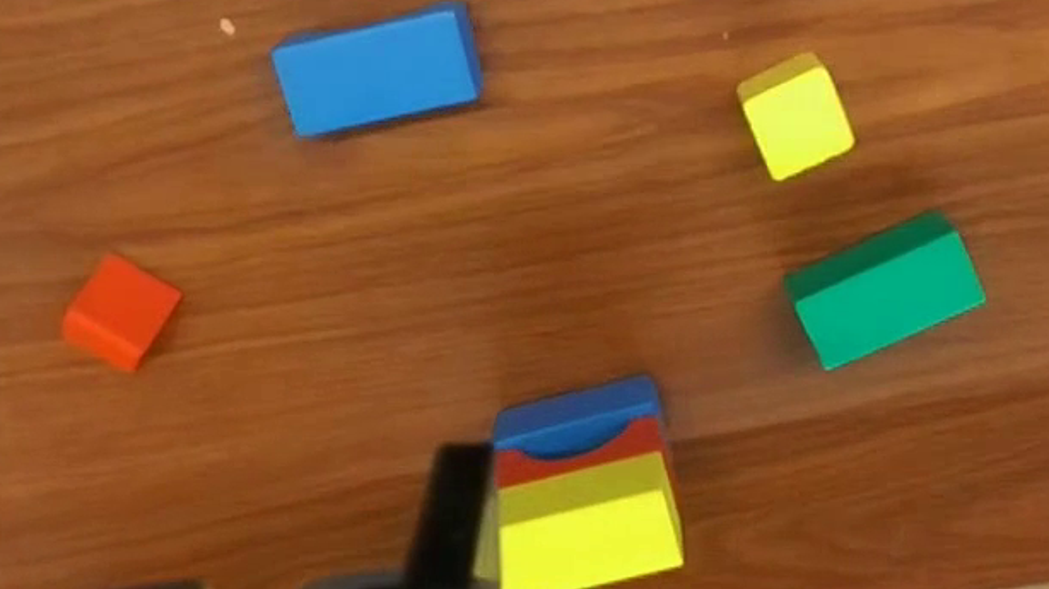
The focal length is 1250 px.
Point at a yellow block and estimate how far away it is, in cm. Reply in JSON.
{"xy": [793, 106], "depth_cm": 39.9}
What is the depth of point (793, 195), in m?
0.44
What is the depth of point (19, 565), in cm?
50.2
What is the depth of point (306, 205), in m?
0.44
